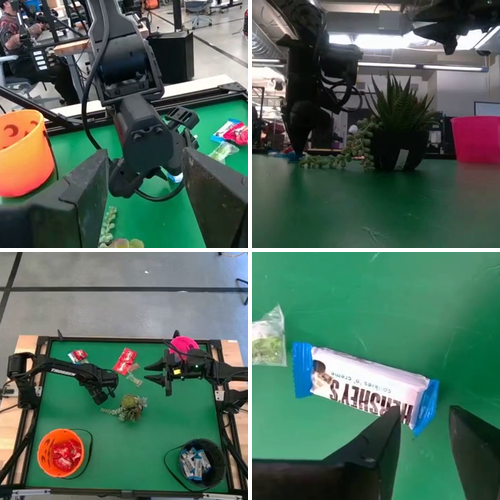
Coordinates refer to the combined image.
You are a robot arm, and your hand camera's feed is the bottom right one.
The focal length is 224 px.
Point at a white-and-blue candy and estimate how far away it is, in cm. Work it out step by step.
Pixel: (363, 387)
Endpoints: (355, 407), (370, 361)
Span in the image = sqrt((370 - 355)^2 + (407 - 361)^2) = 48 px
Actual span: about 2.9 cm
Distance from the camera = focal length * actual span / span in the image = 224 * 2.9 / 48 = 13.5 cm
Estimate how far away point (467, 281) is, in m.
0.100
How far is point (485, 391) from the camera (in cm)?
11.0
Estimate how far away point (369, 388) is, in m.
0.124
